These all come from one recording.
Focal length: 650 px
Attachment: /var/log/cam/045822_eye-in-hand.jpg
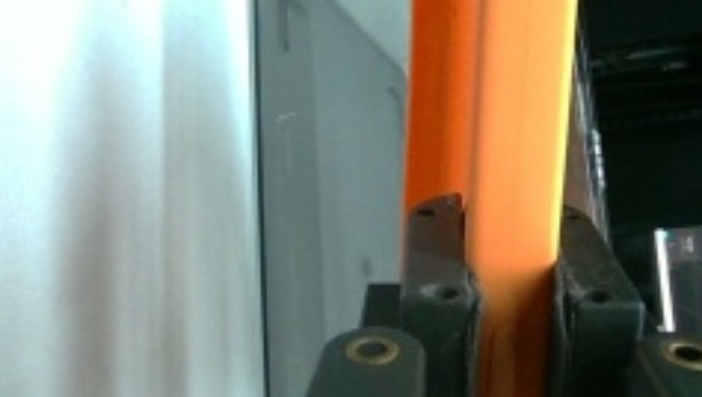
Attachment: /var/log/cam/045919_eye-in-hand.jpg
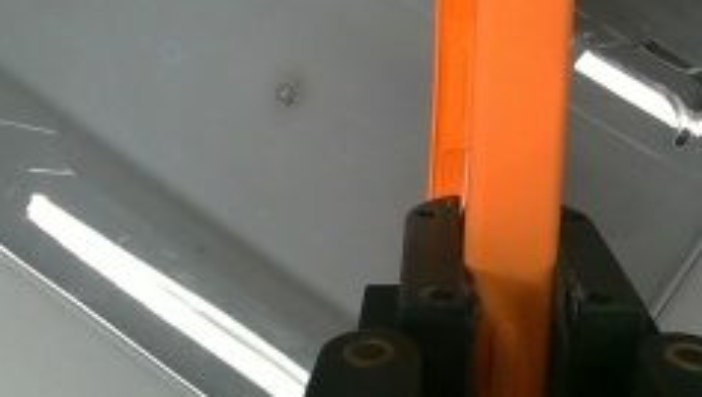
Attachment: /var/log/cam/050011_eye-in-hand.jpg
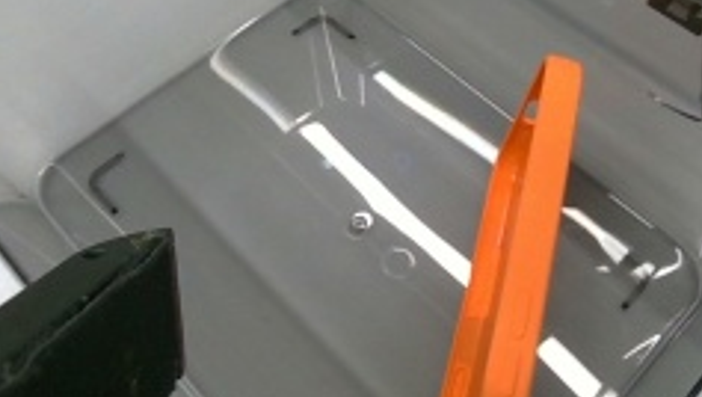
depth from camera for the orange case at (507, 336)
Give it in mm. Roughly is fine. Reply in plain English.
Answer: The camera depth at the orange case at (507, 336) is 147 mm.
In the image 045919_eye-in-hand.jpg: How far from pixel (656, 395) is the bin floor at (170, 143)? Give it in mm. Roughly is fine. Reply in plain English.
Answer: Measured point to point, the bin floor at (170, 143) and pixel (656, 395) are 151 mm apart.
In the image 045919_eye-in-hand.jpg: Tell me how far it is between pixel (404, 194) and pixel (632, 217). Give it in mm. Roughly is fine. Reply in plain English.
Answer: The distance separating pixel (404, 194) and pixel (632, 217) is roughly 59 mm.
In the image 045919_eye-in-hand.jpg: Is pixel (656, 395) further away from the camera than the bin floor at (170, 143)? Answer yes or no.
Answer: no
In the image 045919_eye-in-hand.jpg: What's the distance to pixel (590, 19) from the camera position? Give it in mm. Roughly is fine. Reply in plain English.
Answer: The camera depth at pixel (590, 19) is 161 mm.
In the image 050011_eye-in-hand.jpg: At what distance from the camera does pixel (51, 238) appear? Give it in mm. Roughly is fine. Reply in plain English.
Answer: In camera coordinates, pixel (51, 238) has a depth of 262 mm.
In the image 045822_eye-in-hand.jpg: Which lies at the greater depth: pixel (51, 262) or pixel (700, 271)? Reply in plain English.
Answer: Of pixel (51, 262) and pixel (700, 271), the one sitting further away is pixel (700, 271).
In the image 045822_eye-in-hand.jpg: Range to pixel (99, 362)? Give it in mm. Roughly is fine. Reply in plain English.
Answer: Pixel (99, 362) is at a depth of 137 mm.
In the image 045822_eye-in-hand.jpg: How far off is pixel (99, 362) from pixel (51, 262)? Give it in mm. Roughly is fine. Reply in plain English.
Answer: Pixel (51, 262) and pixel (99, 362) sit about 23 mm from each other.
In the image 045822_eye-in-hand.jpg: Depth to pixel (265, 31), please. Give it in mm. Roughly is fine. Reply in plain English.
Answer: Pixel (265, 31) is at a depth of 214 mm.
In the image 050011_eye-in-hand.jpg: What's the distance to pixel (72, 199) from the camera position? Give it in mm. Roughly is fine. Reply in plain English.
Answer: Pixel (72, 199) lies at roughly 269 mm from the camera.
